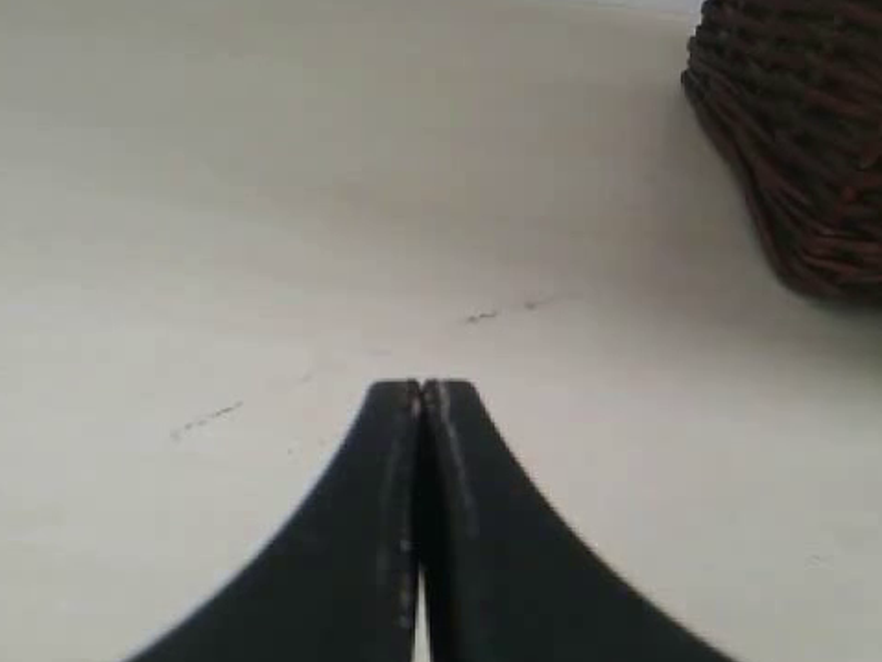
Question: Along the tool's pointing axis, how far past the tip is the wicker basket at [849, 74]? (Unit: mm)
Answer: Still 293 millimeters.

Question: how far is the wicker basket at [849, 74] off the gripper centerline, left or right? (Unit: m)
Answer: Maybe 0.187 meters to the right.

